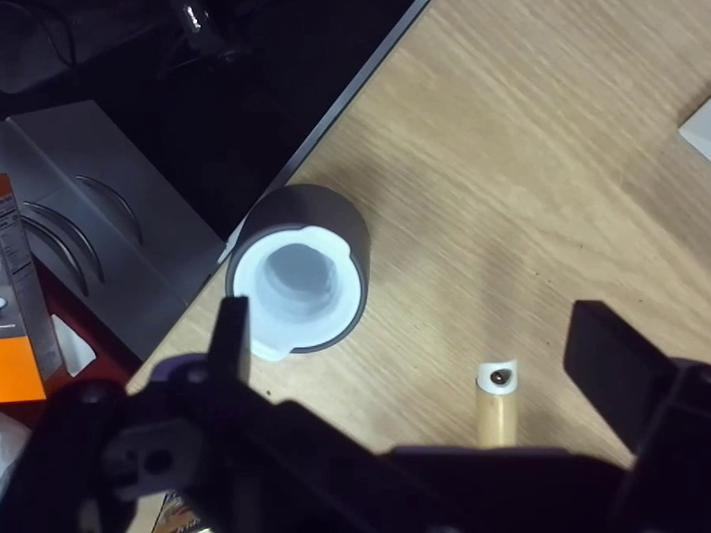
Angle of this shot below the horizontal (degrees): 69°
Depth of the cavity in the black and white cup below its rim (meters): 0.066 m
